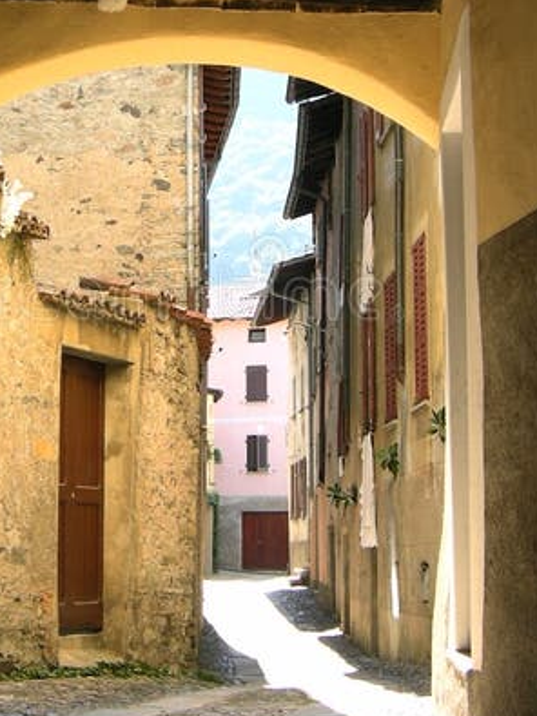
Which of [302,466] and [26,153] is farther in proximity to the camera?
[302,466]

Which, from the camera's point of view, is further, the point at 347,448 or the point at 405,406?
the point at 347,448

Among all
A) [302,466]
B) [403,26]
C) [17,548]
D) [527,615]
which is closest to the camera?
[527,615]

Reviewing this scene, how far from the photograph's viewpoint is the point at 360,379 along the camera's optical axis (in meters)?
16.9

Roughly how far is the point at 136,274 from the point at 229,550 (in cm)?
3109

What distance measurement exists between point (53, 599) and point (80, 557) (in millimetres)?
1305

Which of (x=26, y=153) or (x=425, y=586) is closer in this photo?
(x=425, y=586)

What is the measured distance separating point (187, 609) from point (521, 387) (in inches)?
354

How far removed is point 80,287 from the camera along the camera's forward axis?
1358 centimetres

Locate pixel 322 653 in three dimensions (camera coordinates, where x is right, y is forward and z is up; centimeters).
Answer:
(55, 1649, -306)

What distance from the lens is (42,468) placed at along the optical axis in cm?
1151

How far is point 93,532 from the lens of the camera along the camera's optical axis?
42.7 feet

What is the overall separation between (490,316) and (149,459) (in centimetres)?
827

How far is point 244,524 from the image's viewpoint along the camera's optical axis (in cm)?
4743

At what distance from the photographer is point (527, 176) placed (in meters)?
4.95

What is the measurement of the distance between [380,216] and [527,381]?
953 centimetres

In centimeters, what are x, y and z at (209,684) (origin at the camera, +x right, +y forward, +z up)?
(-45, 1196, -246)

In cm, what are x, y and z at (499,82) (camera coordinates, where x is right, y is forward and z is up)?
(79, 533, 94)

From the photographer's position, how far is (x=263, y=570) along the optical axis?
47.3m

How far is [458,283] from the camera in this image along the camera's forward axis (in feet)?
22.1

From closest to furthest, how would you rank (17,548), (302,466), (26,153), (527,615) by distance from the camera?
(527,615), (17,548), (26,153), (302,466)

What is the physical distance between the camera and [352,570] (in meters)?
18.1

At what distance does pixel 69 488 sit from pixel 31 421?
135cm
